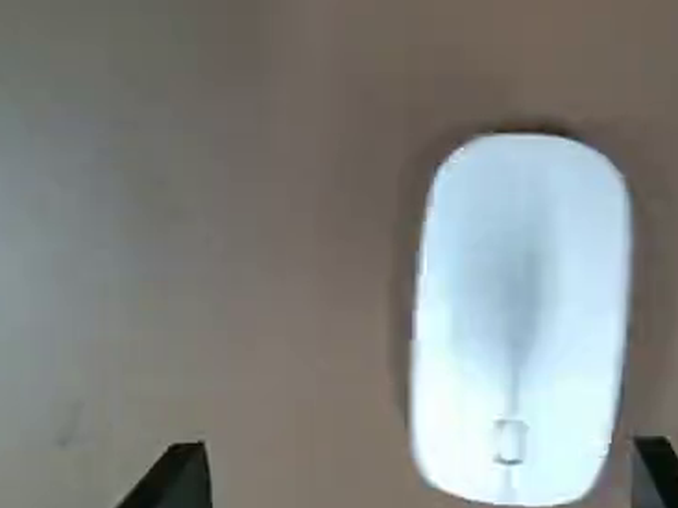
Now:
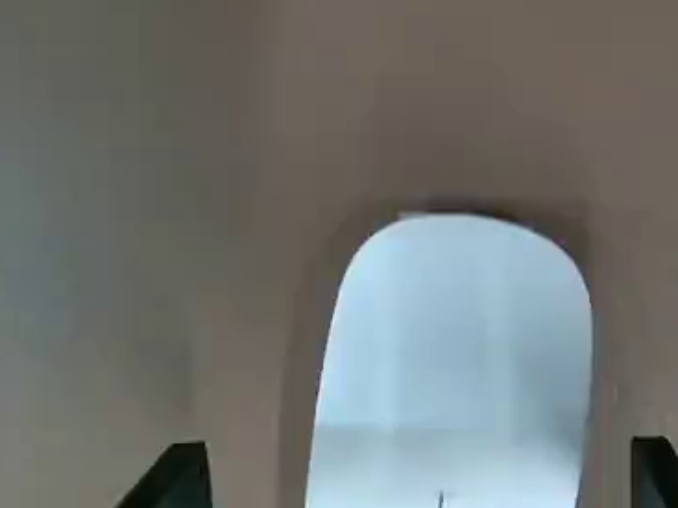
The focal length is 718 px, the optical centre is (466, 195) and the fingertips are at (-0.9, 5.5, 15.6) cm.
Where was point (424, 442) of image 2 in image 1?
[496, 352]
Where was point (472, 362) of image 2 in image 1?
[532, 277]
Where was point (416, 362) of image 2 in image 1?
[488, 279]
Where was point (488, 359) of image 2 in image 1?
[546, 272]
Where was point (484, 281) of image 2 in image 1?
[542, 198]
